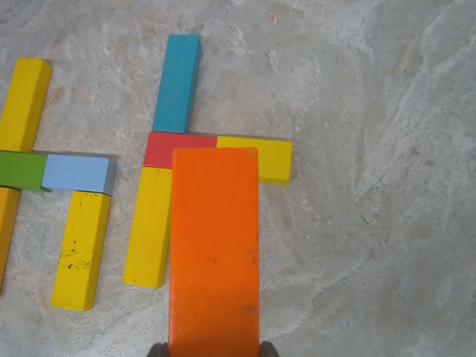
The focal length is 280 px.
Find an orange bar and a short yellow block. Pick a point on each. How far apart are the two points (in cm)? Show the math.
Orange bar: pixel (215, 335), depth ≈ 9.6 cm
Short yellow block: pixel (72, 294), depth ≈ 22.3 cm
Difference in the image plane ≈ 11.6 cm
Depth difference = 22.3 - 9.6 = 12.7 cm
Distance = √(difference in the image plane² + depth difference²) = √(11.6² + 12.7²) = 17.2 cm
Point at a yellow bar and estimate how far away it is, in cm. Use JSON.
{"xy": [149, 239], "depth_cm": 22.3}
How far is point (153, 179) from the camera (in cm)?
23.3
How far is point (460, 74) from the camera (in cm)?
22.6
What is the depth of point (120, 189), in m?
0.25
